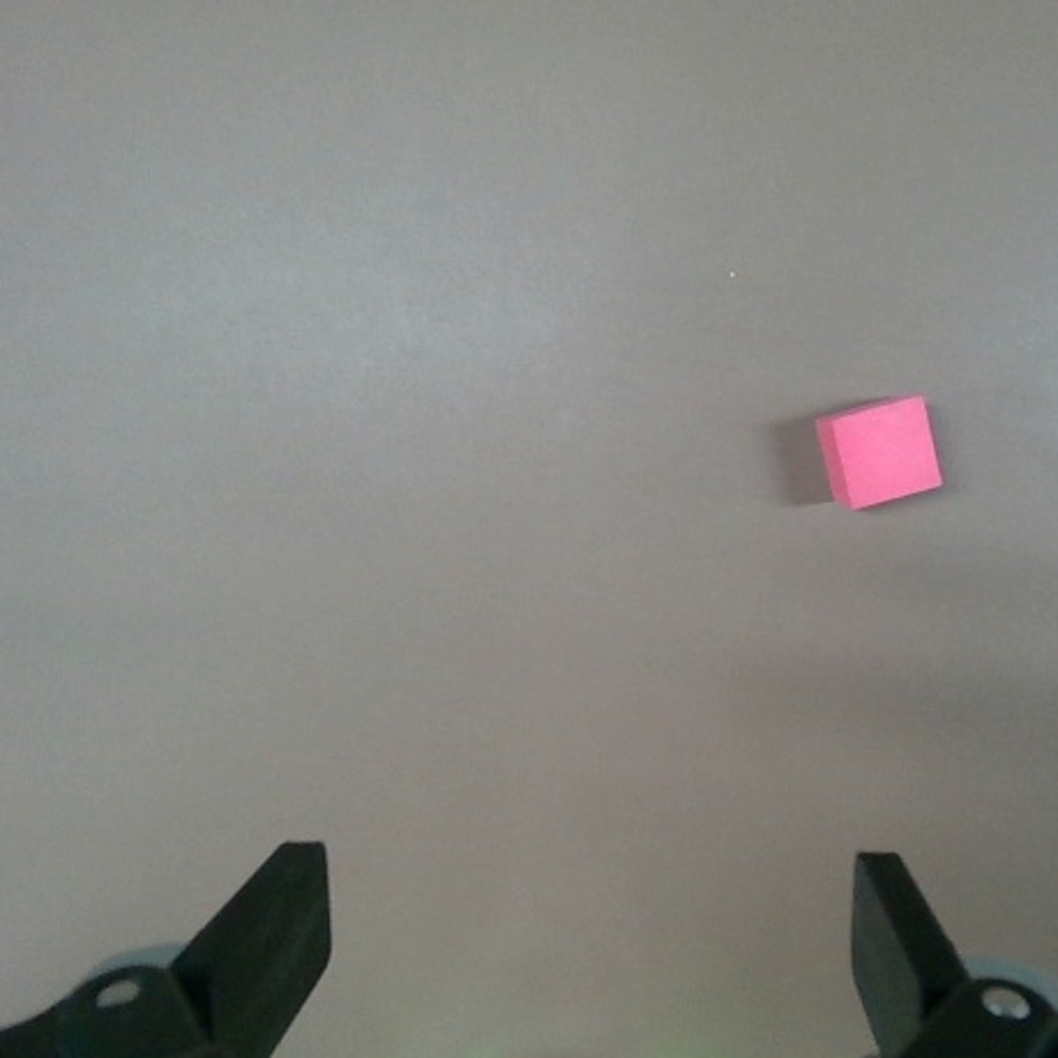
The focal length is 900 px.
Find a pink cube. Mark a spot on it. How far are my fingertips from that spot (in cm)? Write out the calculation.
Where the fingertips would meet: at (591, 900), depth: about 16.4 cm
Pink cube: at (879, 448), depth: about 56.8 cm
Forward = object depth - fingertip depth = 56.8 - 16.4 = 40.4 cm
Right of the fingertips: about 15.8 cm
Down from the fingertips: about -13.5 cm
Total distance = sqrt(forward^2 + right^2 + down^2) = sqrt(40.4^2 + 15.8^2 + (-13.5)^2) = 45.4 cm
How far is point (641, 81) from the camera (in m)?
0.589
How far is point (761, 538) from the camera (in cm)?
63.7
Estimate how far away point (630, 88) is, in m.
0.590
